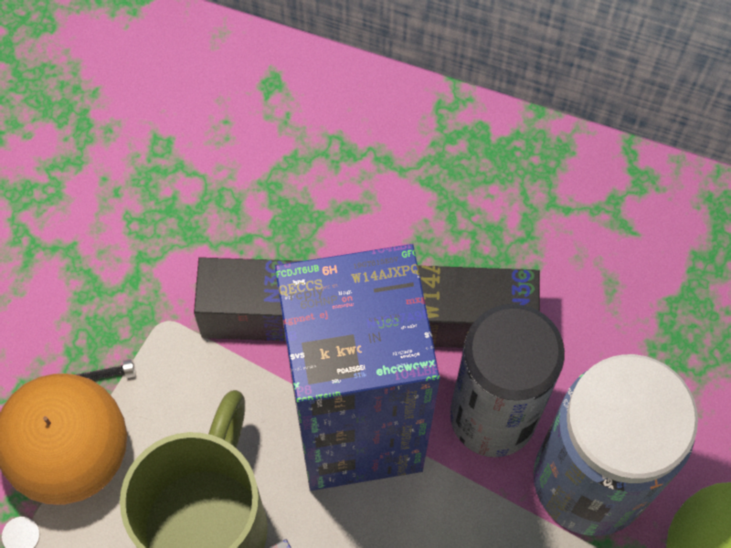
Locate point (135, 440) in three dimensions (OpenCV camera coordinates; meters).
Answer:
(-0.139, 0.101, 0.878)

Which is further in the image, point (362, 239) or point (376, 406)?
point (362, 239)

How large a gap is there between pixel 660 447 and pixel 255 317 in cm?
25.8

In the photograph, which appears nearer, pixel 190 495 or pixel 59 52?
pixel 190 495

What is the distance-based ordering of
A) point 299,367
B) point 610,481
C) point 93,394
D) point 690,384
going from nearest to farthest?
1. point 299,367
2. point 610,481
3. point 93,394
4. point 690,384

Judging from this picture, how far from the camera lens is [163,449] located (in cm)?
79.9

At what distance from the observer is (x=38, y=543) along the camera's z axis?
856mm

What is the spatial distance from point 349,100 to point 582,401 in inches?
12.29

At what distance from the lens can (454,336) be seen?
879 mm

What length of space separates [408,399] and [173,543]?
216 mm

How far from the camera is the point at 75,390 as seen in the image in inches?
32.43

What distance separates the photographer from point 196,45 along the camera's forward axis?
0.97 m

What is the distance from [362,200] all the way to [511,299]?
13.2cm

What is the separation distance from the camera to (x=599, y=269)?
36.20 inches

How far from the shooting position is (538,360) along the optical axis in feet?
2.49

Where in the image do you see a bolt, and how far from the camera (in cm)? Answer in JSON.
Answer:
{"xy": [112, 371], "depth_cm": 88.6}

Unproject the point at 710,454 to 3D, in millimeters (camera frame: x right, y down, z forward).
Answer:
(208, 109, 877)

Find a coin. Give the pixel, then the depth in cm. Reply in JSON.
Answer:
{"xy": [20, 533], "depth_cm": 85.6}

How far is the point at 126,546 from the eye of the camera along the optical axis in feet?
2.81
